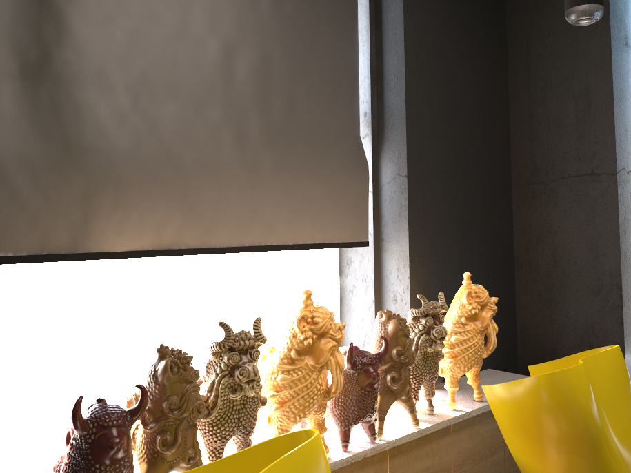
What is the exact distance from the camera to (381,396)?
8.69 ft

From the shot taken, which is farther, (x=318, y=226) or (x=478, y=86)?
(x=478, y=86)

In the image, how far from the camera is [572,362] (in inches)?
114

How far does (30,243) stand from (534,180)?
3.06 m

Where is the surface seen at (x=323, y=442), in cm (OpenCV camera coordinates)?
(3, 79, 242)

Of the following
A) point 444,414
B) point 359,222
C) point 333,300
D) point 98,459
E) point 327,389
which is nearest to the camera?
point 98,459

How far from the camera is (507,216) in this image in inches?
161

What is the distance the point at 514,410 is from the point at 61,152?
2023mm

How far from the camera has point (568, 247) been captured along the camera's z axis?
3851 millimetres

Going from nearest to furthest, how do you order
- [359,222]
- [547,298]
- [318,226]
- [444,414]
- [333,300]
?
[444,414]
[318,226]
[359,222]
[333,300]
[547,298]

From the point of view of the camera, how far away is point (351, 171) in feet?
11.1

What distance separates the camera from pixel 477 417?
10.2 feet

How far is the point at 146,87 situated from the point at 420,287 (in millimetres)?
1834

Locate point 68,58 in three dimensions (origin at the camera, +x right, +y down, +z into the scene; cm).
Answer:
(-95, -68, 229)

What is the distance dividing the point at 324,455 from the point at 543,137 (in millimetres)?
3002

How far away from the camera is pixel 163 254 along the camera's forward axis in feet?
8.56

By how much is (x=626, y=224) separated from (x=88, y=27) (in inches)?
125

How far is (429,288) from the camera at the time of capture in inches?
138

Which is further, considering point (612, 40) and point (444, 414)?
point (612, 40)

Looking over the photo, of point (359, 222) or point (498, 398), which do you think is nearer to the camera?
point (498, 398)

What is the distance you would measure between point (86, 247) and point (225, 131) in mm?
834

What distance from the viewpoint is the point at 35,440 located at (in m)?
2.55

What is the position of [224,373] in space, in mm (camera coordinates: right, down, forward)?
(-307, 458, 2095)
